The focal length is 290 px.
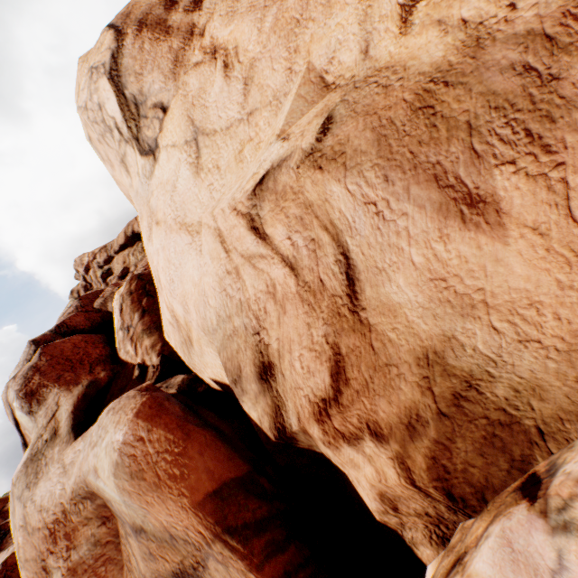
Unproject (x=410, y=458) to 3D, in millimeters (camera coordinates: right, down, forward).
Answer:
(1158, 1615, 2756)

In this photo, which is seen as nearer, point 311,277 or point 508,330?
point 508,330

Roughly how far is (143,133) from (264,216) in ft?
17.9

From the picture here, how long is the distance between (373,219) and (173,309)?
453 centimetres

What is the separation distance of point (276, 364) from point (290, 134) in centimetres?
292

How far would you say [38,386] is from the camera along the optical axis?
26.9 feet

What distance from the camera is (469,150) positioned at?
2451 millimetres

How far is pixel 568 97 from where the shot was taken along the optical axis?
2207mm

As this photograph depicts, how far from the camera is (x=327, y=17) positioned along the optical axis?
12.8 ft

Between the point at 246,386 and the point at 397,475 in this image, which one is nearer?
the point at 397,475

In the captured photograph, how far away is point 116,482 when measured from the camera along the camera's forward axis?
3963 millimetres

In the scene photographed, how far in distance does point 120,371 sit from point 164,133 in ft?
22.1

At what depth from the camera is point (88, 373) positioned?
27.9 ft

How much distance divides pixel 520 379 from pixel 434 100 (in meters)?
2.60

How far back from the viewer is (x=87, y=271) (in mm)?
35500

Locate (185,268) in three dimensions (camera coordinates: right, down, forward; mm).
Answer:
(-1964, -386, 5488)

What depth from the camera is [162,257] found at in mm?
6105

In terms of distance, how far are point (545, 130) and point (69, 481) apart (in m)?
8.33

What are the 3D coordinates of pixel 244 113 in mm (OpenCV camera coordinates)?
(-733, -2880, 4738)

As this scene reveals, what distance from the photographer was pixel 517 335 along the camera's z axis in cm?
237

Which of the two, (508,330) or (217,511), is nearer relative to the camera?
(508,330)

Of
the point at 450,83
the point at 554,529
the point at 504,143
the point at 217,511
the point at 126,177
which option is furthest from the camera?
the point at 126,177

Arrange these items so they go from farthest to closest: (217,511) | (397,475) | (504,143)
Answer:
(217,511), (397,475), (504,143)
